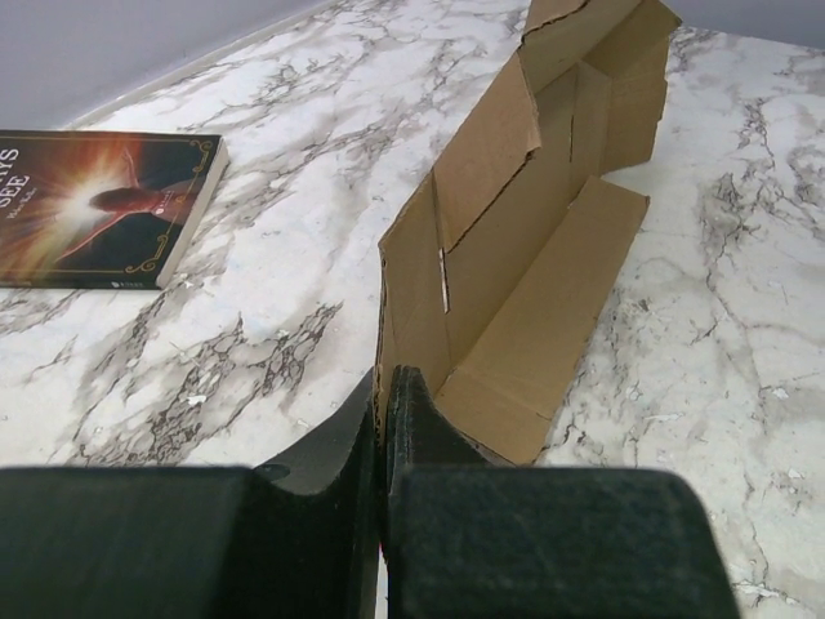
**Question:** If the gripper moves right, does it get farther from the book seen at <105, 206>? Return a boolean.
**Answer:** True

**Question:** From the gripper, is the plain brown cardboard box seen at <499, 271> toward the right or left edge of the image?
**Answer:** Right.

